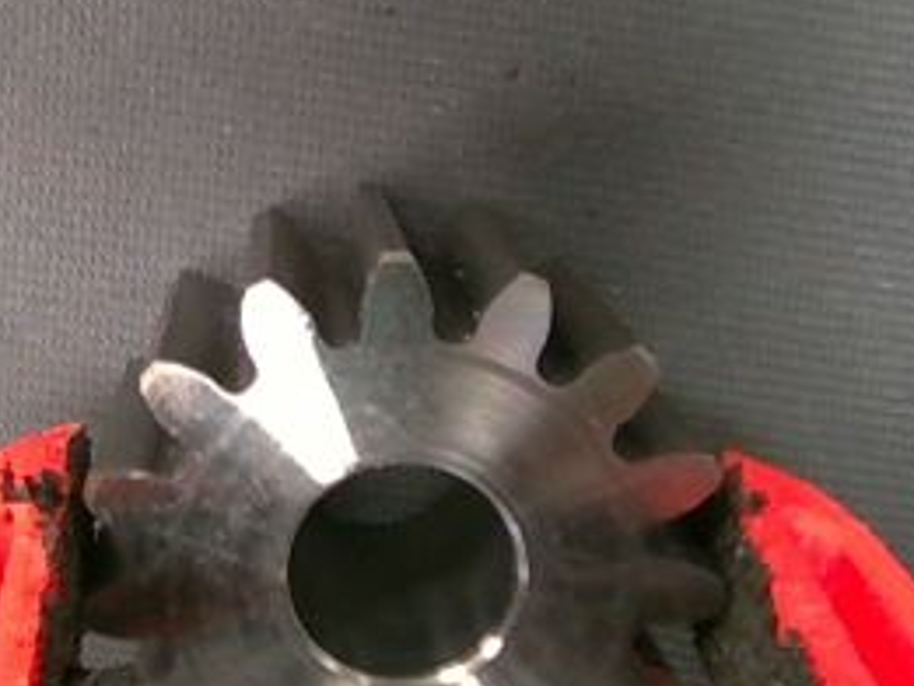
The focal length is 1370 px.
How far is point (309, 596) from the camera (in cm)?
8.8
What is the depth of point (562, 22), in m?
0.112
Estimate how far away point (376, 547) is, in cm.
9.0
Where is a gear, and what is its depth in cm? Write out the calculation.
Location: (390, 579)
Edges: (166, 433), (660, 658)
Size in the image = sqrt((660 - 166)^2 + (658 - 433)^2) = 543 px
True size ≈ 3.6 cm
Distance = focal length * true size / size in the image = 1370 * 3.6 / 543 = 9.1 cm
